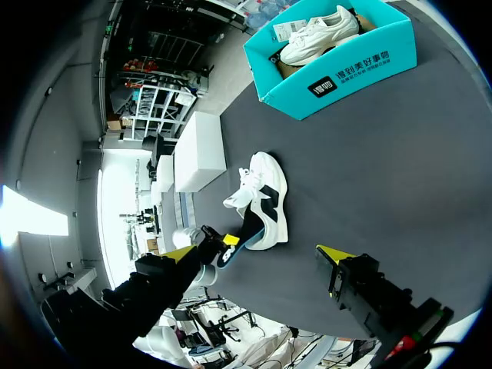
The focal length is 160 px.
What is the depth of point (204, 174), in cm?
69.4
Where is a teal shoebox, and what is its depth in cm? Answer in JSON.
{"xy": [308, 88], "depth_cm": 28.6}
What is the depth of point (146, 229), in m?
3.40
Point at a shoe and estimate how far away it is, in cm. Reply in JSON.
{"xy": [262, 191], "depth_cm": 44.4}
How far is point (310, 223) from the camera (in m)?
0.41
